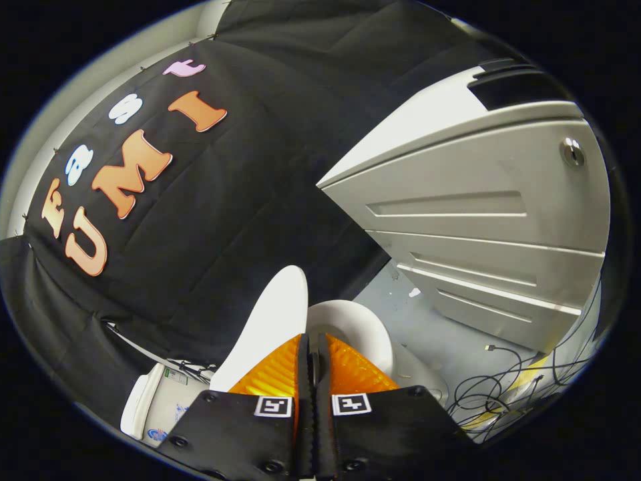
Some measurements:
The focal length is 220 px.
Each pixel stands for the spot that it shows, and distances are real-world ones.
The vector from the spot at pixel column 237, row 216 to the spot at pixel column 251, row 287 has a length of sixteen inches.
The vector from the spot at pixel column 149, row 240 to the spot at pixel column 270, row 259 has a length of twenty-five inches.
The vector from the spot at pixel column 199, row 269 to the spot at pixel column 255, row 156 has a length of twenty-seven inches.
